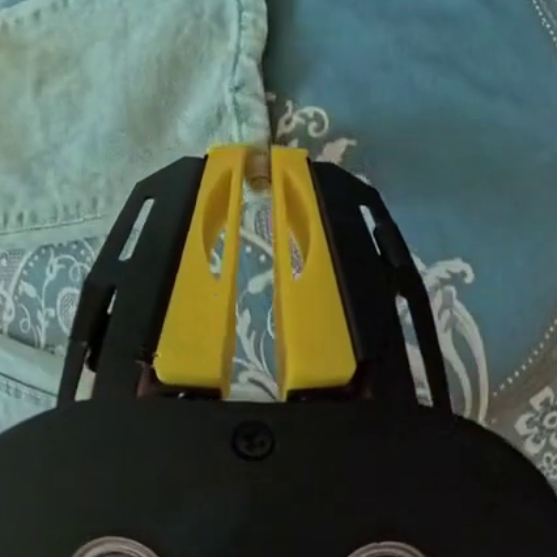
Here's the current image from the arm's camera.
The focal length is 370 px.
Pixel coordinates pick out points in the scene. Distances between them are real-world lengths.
how far away is point column 254, row 47 from point column 220, row 97
No need to be exact. Reply in plain English.
roughly 3 centimeters
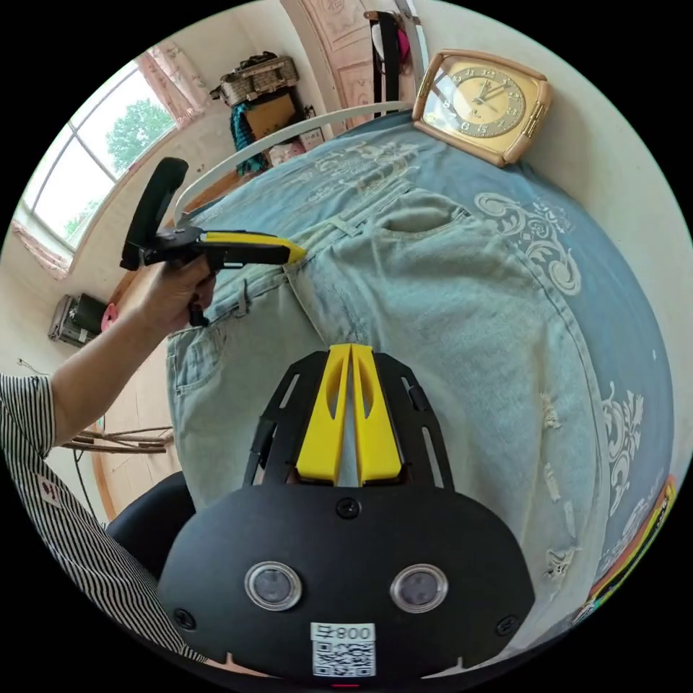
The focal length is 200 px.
how far away is point column 472, row 406 from point column 311, row 348
No need to be exact. Reply in plain English.
roughly 17 centimeters
